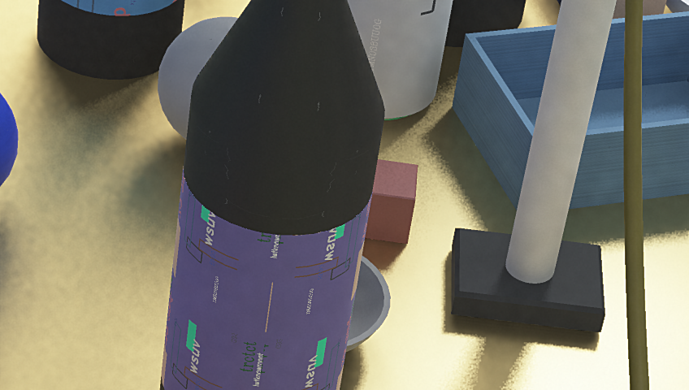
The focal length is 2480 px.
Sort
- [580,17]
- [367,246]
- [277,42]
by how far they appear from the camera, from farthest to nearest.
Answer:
[367,246] → [580,17] → [277,42]

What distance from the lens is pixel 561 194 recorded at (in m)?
1.138

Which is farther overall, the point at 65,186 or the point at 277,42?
the point at 65,186

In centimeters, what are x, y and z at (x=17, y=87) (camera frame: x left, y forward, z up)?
(16.7, 126.6, 5.5)

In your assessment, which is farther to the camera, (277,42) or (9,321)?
(9,321)

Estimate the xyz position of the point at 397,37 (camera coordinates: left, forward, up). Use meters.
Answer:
(-0.027, 1.244, 0.079)

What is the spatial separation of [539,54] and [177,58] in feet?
0.661

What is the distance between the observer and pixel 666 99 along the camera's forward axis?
4.347ft

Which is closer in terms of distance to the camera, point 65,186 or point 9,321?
point 9,321

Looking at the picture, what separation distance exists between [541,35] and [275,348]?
0.349m

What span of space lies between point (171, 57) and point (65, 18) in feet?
0.264

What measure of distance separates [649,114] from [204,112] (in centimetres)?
42.2

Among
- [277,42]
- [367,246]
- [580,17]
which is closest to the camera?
[277,42]

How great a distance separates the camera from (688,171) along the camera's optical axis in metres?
1.256

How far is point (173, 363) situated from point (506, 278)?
208 mm

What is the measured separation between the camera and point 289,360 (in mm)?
1000

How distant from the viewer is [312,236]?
96.2 centimetres

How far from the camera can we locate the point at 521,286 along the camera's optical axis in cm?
116.6

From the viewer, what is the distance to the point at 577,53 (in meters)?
1.088

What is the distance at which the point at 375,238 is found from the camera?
1203 millimetres

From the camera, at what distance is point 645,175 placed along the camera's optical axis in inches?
49.07

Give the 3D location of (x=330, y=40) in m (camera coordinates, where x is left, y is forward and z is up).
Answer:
(0.005, 0.928, 0.058)

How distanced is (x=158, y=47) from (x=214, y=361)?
1.038ft
